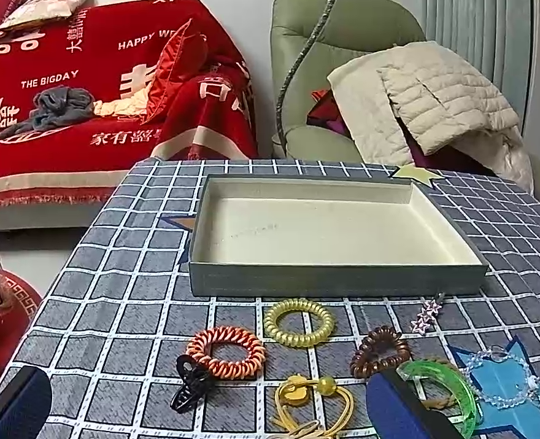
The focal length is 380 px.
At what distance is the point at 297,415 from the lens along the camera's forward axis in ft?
0.734

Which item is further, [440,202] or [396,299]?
[440,202]

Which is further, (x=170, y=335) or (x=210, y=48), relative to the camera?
(x=210, y=48)

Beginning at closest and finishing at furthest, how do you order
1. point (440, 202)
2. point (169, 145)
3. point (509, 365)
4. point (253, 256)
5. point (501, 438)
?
point (501, 438) < point (509, 365) < point (253, 256) < point (440, 202) < point (169, 145)

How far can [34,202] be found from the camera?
44.63 inches

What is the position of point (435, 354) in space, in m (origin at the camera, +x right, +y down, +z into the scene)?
(0.140, 0.104, 0.275)

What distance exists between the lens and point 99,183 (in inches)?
44.46

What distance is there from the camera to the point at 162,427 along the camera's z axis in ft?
0.675

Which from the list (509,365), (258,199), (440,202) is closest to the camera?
(509,365)

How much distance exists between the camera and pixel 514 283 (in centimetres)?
36.9

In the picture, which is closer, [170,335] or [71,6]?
[170,335]

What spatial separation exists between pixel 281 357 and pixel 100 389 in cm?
13.4

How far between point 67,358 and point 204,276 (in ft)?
0.438

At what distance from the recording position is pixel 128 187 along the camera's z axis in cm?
52.3

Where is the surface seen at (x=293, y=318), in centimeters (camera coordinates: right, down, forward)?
(2.1, 8.2, 30.9)

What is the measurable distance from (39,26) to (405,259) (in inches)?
75.31

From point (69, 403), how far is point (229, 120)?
97.3 cm

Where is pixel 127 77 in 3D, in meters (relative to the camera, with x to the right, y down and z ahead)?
(-0.613, -0.654, 1.535)

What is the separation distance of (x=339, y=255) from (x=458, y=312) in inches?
5.44

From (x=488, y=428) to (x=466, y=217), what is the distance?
367mm

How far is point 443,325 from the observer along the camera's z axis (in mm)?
308

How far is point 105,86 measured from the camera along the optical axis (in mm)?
1526

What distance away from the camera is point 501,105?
903mm
